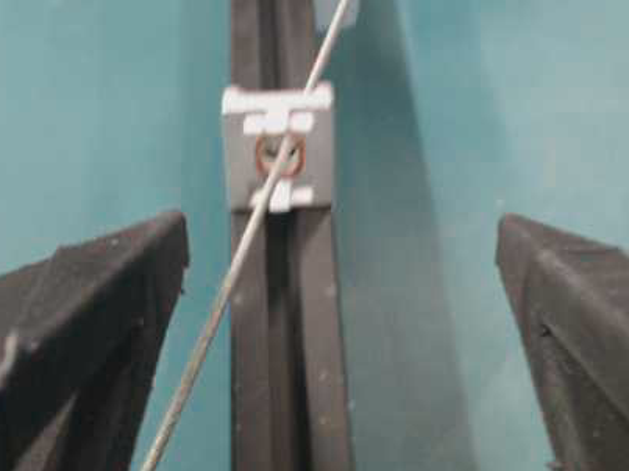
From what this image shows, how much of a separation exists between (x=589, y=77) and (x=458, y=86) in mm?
37

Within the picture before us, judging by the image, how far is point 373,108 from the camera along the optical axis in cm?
26.5

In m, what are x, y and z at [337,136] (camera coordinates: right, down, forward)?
(0.006, -0.025, 0.259)

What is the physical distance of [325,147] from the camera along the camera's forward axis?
0.18 m

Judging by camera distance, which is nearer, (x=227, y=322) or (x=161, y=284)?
(x=161, y=284)

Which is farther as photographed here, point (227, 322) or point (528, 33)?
point (528, 33)

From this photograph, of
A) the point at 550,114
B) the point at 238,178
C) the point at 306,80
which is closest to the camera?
the point at 238,178

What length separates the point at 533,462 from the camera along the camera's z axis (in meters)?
0.20

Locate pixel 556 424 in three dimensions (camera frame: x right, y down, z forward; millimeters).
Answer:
(32, 25, 134)

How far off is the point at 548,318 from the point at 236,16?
0.13 meters

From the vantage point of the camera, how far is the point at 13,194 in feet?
0.80

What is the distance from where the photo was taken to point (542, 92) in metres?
0.27

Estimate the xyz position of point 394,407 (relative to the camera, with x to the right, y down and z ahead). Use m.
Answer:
(0.017, 0.036, 0.212)

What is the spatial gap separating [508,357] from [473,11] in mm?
116

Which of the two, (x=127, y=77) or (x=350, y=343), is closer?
(x=350, y=343)

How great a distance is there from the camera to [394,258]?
23.5 centimetres

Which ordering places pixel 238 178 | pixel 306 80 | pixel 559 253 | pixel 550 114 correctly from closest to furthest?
pixel 559 253 → pixel 238 178 → pixel 306 80 → pixel 550 114

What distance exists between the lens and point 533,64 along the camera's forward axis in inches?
10.92

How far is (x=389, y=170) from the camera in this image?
25.2 cm

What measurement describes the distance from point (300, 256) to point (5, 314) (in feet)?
0.31

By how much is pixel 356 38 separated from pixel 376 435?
0.398ft

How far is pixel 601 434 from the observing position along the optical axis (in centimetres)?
11.7

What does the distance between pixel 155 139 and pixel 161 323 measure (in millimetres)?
119
